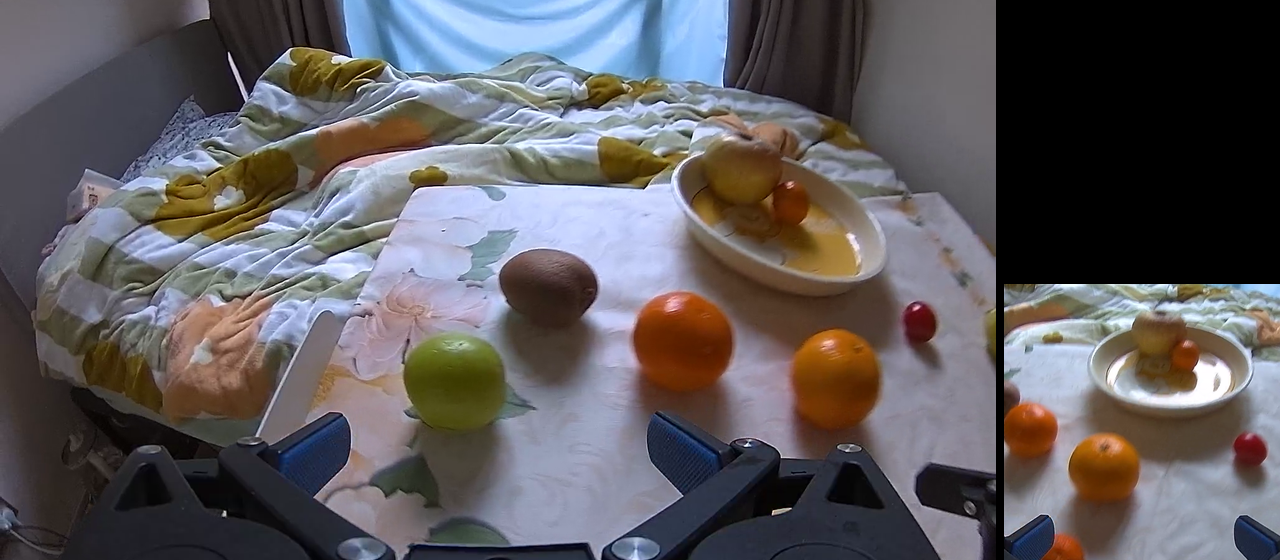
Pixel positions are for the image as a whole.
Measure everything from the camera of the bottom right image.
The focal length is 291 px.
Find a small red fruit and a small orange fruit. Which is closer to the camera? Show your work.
Small red fruit: at (1249, 448), depth ~ 25.0 cm
Small orange fruit: at (1185, 354), depth ~ 33.4 cm
Depths: 25.0 < 33.4
Closer to the camera: small red fruit
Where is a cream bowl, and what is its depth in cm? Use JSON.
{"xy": [1239, 385], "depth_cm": 31.0}
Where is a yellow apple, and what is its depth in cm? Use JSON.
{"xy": [1157, 331], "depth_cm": 33.5}
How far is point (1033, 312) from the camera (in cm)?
86.9
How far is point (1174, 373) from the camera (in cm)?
35.5
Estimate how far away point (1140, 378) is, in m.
0.350
